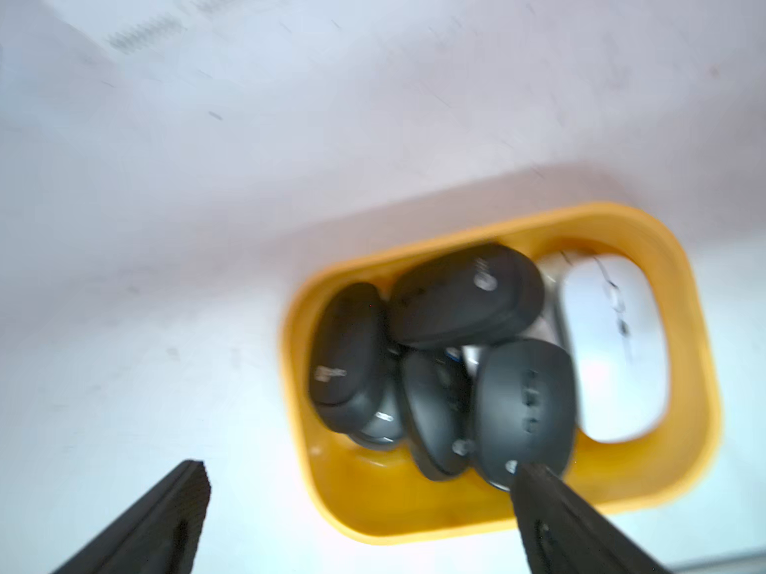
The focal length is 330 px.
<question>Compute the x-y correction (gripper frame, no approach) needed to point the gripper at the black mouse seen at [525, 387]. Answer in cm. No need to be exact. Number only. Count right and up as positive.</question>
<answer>(10, -5)</answer>
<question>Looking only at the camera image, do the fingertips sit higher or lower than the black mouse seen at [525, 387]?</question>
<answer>lower</answer>
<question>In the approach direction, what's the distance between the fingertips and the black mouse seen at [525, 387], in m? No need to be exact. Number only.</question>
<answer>0.09</answer>
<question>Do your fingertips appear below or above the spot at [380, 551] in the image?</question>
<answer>above</answer>
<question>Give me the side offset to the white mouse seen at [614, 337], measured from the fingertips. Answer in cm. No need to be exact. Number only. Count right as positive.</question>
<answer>16</answer>
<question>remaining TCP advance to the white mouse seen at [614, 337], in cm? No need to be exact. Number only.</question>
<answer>10</answer>
